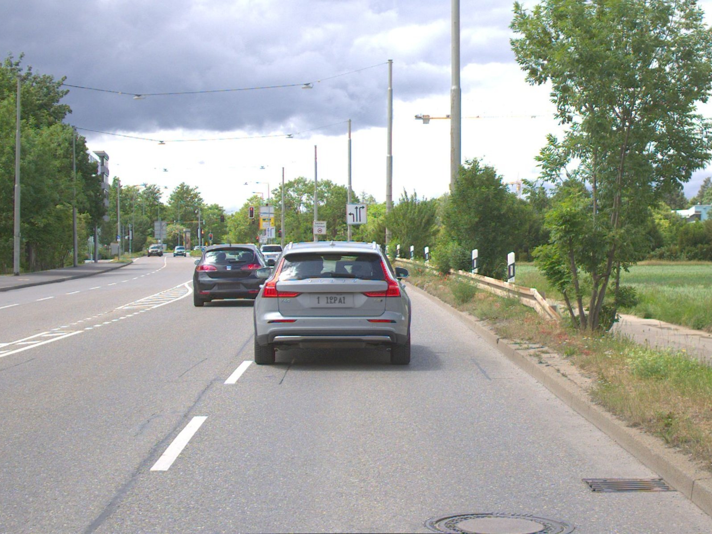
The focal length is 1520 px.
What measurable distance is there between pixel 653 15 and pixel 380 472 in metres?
9.86

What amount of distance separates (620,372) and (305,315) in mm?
3634

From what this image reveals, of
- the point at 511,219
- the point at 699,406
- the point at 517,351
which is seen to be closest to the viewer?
the point at 699,406

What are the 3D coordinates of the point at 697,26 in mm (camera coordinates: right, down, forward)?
(4441, -3109, 19835)

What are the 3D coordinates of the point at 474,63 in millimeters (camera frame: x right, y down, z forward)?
(3350, -5693, 43025)

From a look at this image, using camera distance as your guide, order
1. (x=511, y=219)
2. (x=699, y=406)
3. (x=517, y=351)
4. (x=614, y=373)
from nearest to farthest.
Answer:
(x=699, y=406)
(x=614, y=373)
(x=517, y=351)
(x=511, y=219)

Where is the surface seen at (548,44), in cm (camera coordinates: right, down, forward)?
(242, -278, 1915)

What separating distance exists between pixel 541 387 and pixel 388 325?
185 cm

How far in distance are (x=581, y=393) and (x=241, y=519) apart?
6.33 metres

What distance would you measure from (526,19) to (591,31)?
192 centimetres

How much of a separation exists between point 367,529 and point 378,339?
857 centimetres

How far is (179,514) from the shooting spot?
28.2 ft

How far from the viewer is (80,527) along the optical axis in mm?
8217

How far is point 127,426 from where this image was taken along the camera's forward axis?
1262cm

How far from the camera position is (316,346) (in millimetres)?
16716

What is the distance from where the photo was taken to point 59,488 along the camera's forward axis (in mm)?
9438

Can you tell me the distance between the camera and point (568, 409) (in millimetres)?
14012

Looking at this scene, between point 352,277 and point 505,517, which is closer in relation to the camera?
point 505,517

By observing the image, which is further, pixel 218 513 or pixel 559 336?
pixel 559 336

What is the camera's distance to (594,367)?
634 inches

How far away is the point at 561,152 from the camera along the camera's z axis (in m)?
20.8

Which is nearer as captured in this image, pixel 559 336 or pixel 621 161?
pixel 621 161

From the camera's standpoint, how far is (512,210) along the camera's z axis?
127ft
